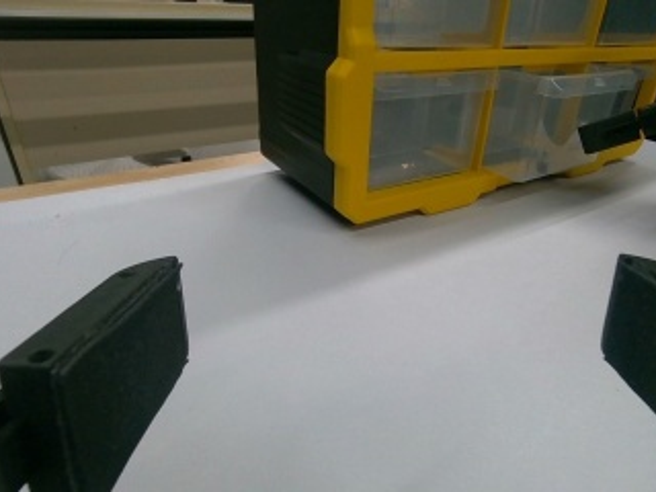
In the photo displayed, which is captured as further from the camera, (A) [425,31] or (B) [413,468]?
(A) [425,31]

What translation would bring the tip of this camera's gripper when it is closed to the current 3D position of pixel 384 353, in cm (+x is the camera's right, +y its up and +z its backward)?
(1.4, -4.5, -10.3)

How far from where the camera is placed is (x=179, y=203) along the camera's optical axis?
364 mm

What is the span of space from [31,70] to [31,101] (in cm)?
7.6

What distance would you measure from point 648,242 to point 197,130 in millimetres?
1317

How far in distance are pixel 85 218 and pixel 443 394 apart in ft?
0.937

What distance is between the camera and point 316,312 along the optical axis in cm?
24.3

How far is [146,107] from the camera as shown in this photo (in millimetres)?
1311

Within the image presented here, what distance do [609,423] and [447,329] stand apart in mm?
81

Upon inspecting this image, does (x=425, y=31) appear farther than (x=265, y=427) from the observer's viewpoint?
Yes

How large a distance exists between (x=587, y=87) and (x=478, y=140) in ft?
0.300

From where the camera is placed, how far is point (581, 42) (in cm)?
37.4

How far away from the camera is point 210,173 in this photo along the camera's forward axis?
42.6 cm

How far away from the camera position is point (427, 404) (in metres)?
0.188

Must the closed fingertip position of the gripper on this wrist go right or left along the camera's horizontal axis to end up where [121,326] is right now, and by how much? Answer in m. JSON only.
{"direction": "left", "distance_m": 0.046}

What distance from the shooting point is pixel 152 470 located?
0.531ft

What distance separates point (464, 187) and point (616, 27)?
8.56 inches

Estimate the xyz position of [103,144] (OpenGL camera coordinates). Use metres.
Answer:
(-0.640, 0.290, -1.292)

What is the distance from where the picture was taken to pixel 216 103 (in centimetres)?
140.8

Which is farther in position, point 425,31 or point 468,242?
point 468,242

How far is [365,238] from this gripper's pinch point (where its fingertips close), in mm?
205

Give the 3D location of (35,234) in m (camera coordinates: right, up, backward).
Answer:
(-0.201, 0.008, -0.312)

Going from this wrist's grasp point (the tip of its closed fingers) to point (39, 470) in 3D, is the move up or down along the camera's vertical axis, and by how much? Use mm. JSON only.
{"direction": "down", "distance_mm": 22}

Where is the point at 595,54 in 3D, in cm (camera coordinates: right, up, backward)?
(23.4, 16.8, -37.7)

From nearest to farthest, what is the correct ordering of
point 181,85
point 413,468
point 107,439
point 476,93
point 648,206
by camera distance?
1. point 107,439
2. point 413,468
3. point 476,93
4. point 648,206
5. point 181,85

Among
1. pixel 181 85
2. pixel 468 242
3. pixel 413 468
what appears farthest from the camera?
pixel 181 85

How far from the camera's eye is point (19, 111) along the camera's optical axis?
1165 mm
